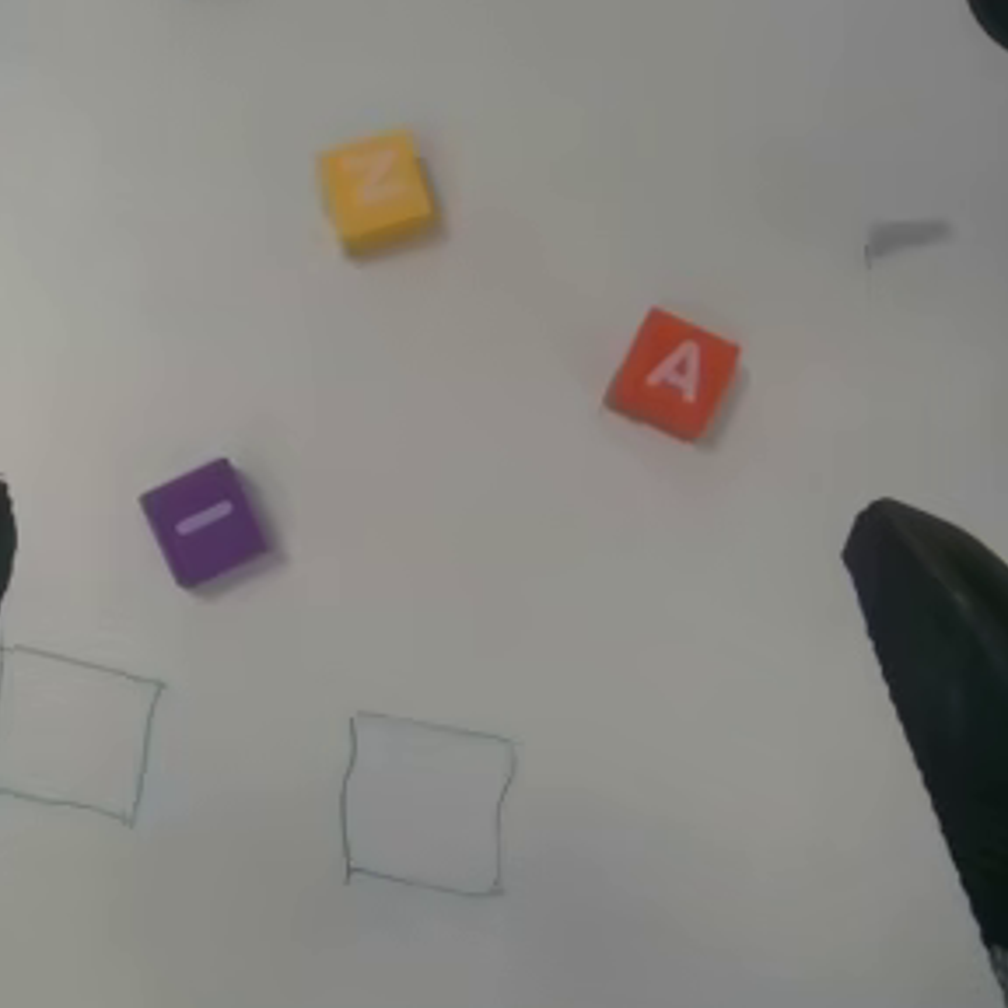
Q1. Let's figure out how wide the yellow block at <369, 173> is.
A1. Approx. 3.0 cm.

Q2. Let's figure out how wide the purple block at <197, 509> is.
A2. Approx. 3.0 cm.

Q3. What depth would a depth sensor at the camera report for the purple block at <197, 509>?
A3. Approx. 34.1 cm.

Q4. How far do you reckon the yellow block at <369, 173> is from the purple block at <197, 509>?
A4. Approx. 11.7 cm.

